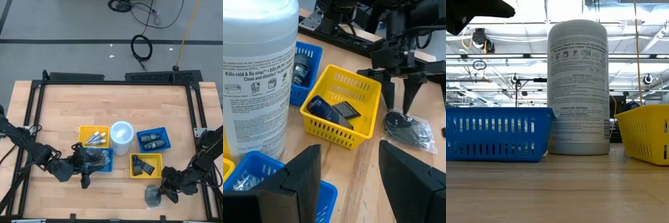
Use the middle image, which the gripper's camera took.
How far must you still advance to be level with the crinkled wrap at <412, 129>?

That'd be 266mm.

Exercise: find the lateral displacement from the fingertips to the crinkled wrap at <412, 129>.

About 152mm right.

